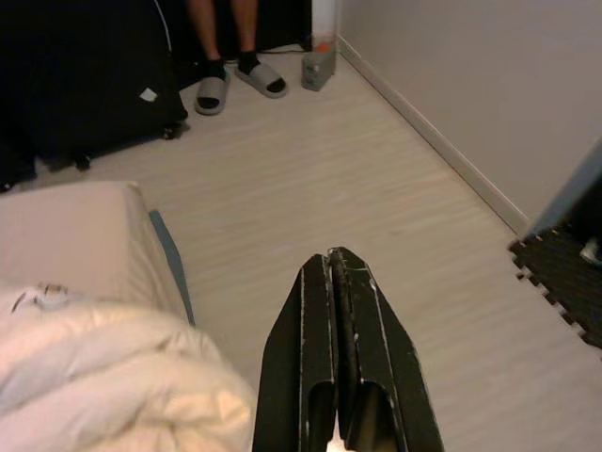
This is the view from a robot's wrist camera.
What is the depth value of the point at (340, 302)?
Around 8.4 cm
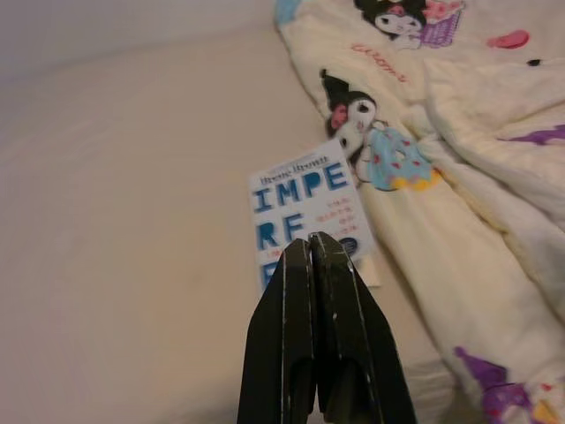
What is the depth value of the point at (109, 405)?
Around 37.3 cm
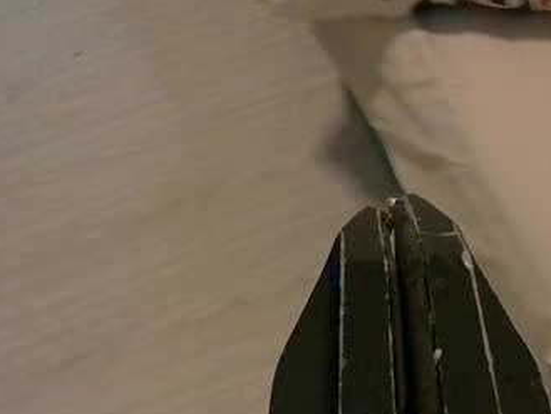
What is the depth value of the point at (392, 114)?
Around 65.1 cm
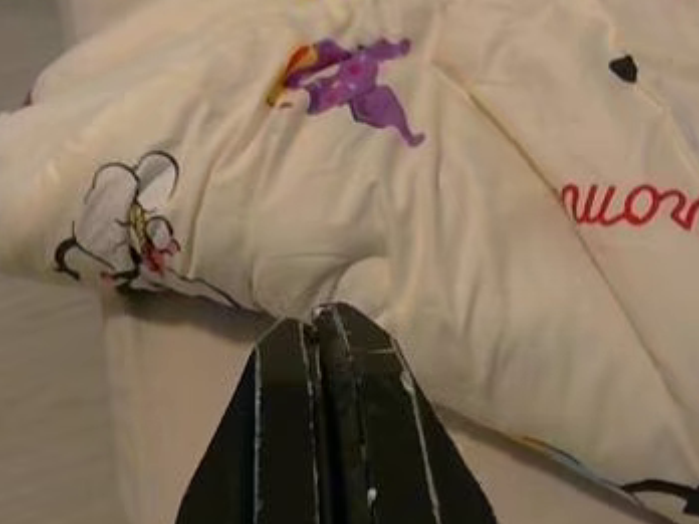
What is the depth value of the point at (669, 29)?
Around 58.8 cm
